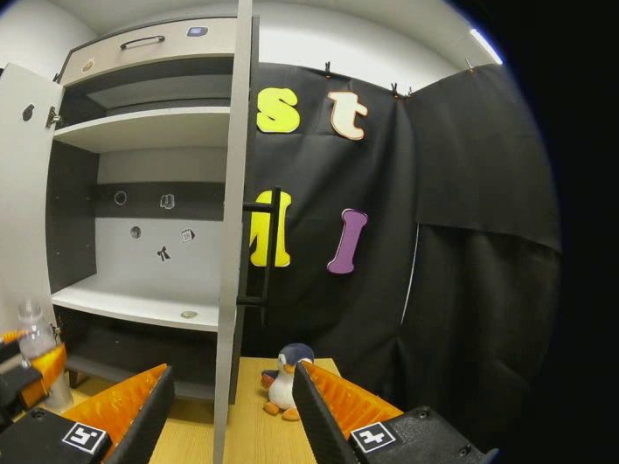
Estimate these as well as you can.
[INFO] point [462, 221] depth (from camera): 100.8 cm.
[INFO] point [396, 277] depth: 118.4 cm.
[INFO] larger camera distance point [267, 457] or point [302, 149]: Point [302, 149].
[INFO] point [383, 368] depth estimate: 120.3 cm.
